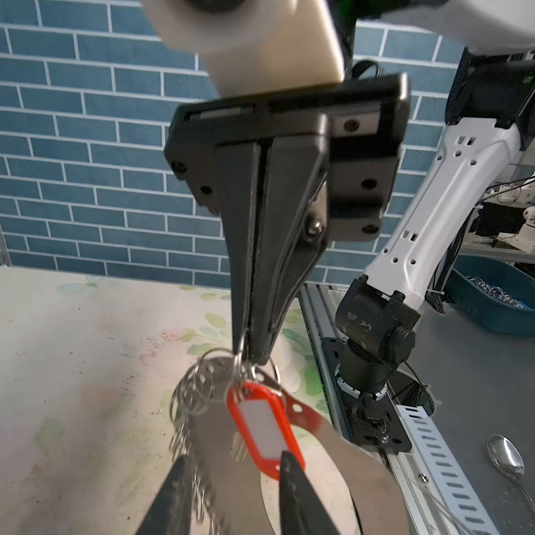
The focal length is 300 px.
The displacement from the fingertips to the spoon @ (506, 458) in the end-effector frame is twelve inches right, nine inches down and six inches forward.
